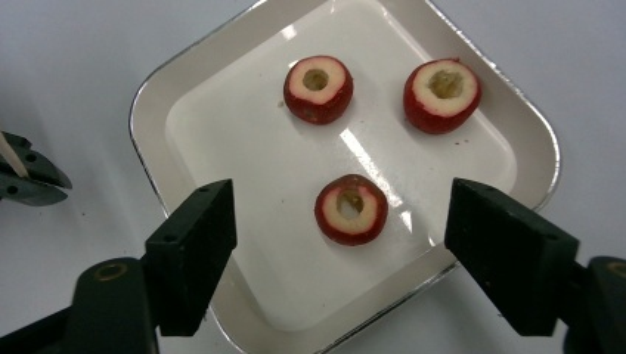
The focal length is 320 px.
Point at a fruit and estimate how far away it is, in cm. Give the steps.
Position in the image: (318, 89)
Edge pixels: (284, 90), (352, 90)
Size in the image = 352 - 284 = 68 px
Physical size ~ 3.0 cm
Depth = focal length * physical size / size in the image = 320 * 3.0 / 68 = 14.1 cm
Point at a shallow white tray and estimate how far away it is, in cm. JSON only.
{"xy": [307, 288], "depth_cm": 13.8}
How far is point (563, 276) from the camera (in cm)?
6.2
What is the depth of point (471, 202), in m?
0.083
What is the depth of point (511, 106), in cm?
13.0
